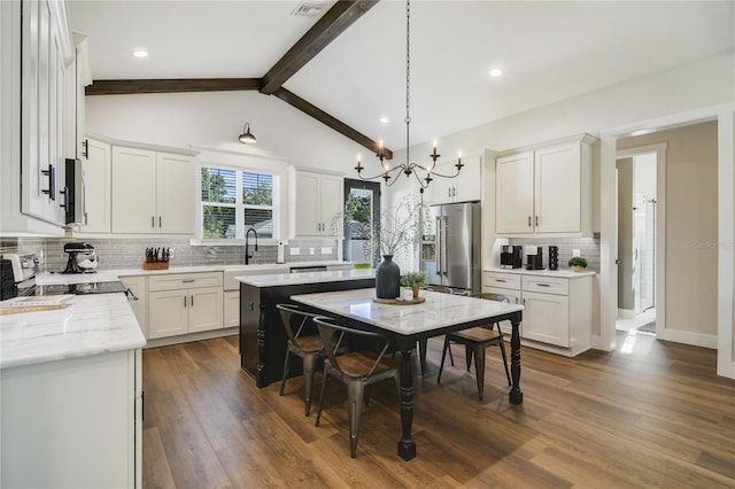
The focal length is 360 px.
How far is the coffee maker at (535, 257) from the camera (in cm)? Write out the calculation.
Endpoints: (534, 245), (534, 270)
Real size: about 30.7 cm
Apparent size = 270 - 245 = 25 px
Distance from the camera = focal length * real size / apparent size = 360 * 30.7 / 25 = 442.1 cm
